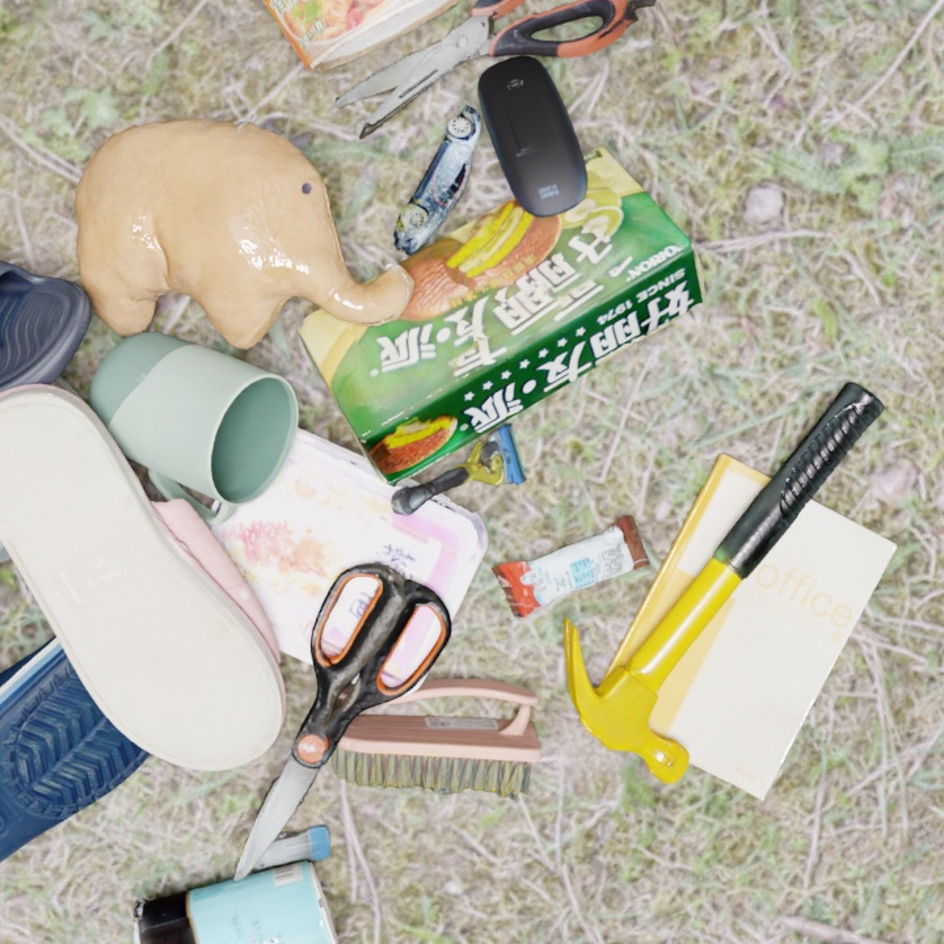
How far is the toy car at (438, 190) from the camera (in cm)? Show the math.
Opposite edges: (479, 114), (404, 255)
Actual size across the view ≈ 10.6 cm
Size in pixels = sqrt((479 - 404)^2 + (255 - 114)^2) = 160 px
Focal length ≈ 1200 px
Depth = focal length * actual size / size in pixels = 1200 * 10.6 / 160 = 79.5 cm
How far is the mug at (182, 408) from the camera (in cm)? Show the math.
Opposite edges: (91, 384), (288, 454)
Actual size across the view ≈ 12.9 cm
Size in pixels = sqrt((288 - 91)^2 + (454 - 384)^2) = 209 px
Depth = focal length * actual size / size in pixels = 1200 * 12.9 / 209 = 74.1 cm
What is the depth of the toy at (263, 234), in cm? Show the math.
Opposite edges: (79, 277), (409, 277)
Actual size across the view ≈ 20.6 cm
Size in pixels = 409 - 79 = 330 px
Depth = focal length * actual size / size in pixels = 1200 * 20.6 / 330 = 74.9 cm
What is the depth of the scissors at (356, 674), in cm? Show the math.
Opposite edges: (412, 580), (235, 877)
Actual size across the view ≈ 22.3 cm
Size in pixels = sqrt((412 - 235)^2 + (877 - 580)^2) = 346 px
Depth = focal length * actual size / size in pixels = 1200 * 22.3 / 346 = 77.3 cm
